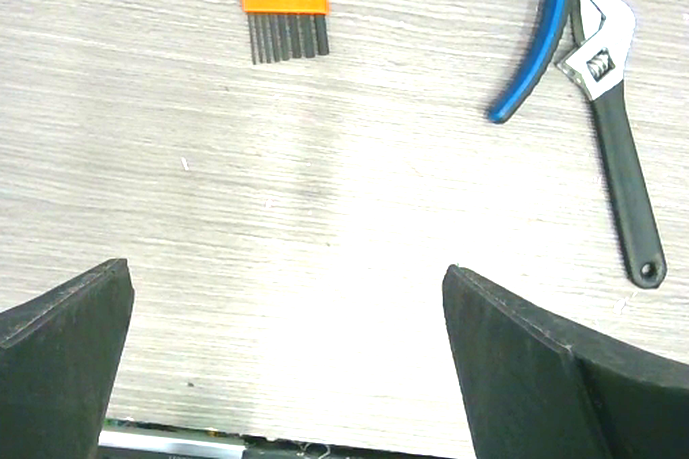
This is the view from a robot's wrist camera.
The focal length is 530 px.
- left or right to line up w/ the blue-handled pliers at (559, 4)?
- Right.
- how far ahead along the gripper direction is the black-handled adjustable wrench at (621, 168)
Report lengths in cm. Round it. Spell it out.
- Fifteen centimetres.
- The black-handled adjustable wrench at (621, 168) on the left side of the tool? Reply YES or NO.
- NO.
